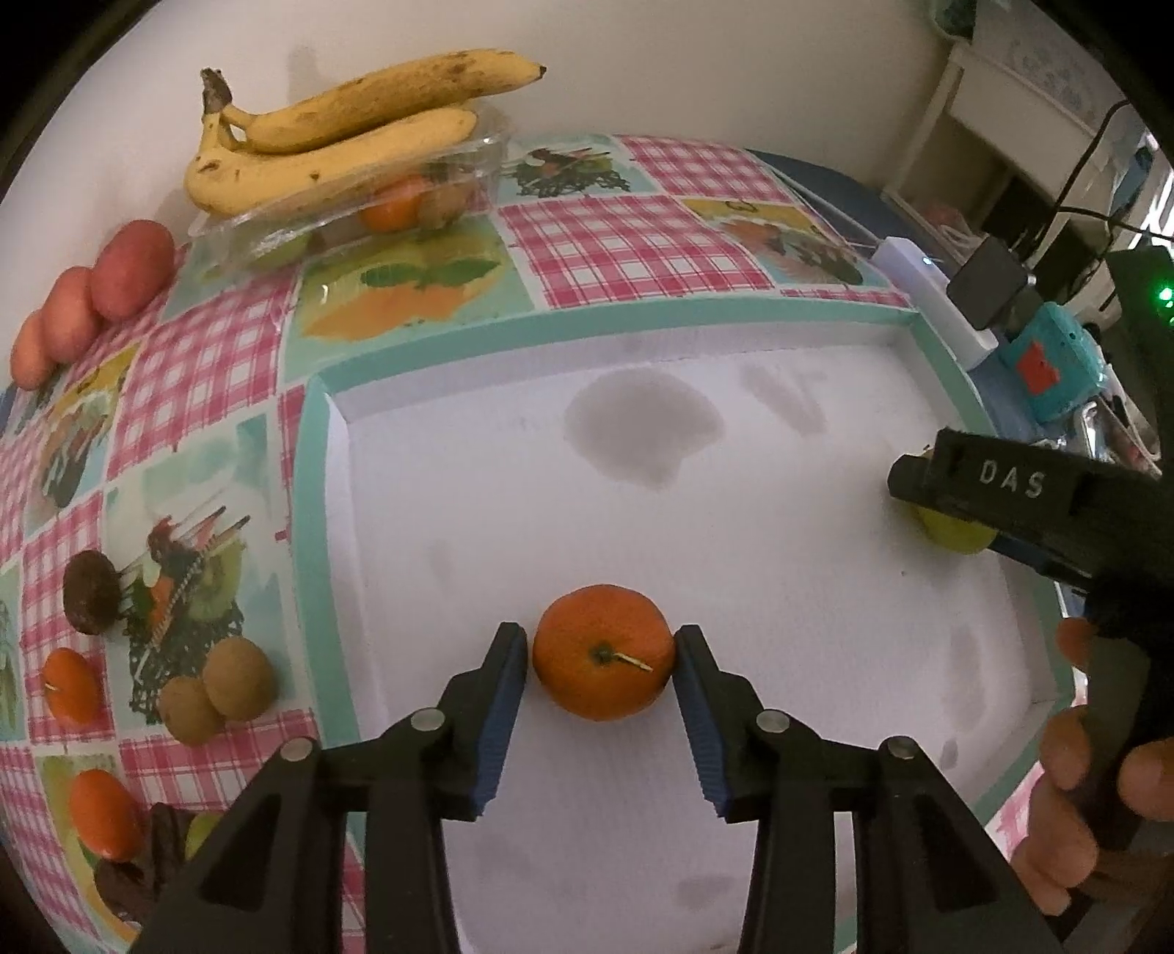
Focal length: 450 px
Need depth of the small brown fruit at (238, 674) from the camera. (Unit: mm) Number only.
99
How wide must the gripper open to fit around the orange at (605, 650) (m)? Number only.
0.035
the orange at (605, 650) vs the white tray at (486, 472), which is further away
white tray
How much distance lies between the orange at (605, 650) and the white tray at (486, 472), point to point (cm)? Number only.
7.6
